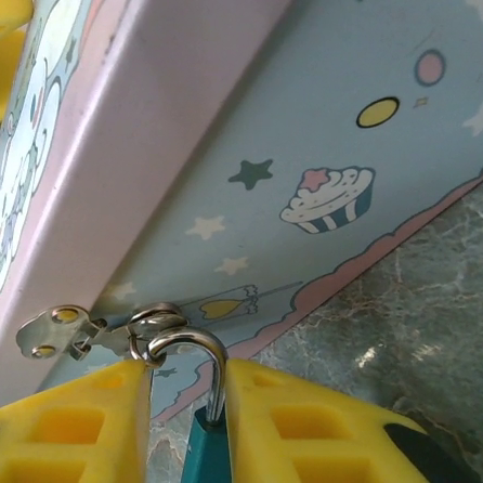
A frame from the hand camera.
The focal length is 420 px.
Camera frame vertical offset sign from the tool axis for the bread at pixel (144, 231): not visible
vertical fingertip jog to the tiny teal padlock at pixel (210, 456) in wrist frame: down 18 mm
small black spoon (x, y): small black spoon not found
